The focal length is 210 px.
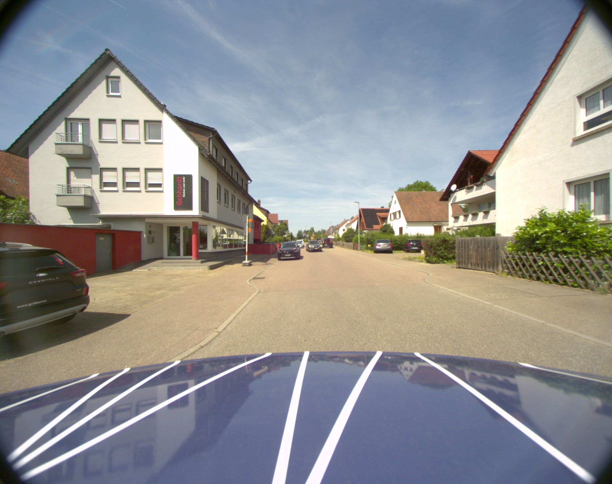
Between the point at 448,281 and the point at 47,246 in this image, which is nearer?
the point at 448,281

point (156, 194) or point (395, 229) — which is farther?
point (395, 229)

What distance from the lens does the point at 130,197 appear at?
12306 millimetres

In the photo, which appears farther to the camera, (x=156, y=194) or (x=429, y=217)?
(x=429, y=217)

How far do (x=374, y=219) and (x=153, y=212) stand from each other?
47169 millimetres

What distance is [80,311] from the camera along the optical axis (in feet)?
12.9

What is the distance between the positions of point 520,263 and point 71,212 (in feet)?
69.2

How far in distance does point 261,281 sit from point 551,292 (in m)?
9.47

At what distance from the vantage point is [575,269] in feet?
18.5

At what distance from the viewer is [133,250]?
11916mm

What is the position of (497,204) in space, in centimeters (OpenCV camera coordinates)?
(860, -180, 970)

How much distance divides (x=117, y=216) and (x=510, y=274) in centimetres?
1855

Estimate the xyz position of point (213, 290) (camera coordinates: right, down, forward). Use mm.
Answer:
(-3313, 1614, 7587)

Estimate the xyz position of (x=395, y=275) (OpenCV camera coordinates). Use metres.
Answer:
(3.88, 1.38, 9.47)

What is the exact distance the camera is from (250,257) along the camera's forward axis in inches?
804

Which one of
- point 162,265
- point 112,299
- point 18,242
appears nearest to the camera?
point 112,299

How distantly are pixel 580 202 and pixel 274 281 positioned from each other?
10967mm

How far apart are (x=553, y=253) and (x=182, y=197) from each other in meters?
15.6

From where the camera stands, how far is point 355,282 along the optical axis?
8298 millimetres

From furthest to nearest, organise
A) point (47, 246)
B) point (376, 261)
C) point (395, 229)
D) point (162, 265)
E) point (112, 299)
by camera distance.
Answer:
point (395, 229) → point (376, 261) → point (162, 265) → point (47, 246) → point (112, 299)

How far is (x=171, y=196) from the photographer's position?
12.3 meters

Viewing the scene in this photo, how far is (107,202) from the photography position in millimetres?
12265

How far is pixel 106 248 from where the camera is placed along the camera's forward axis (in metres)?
10.7
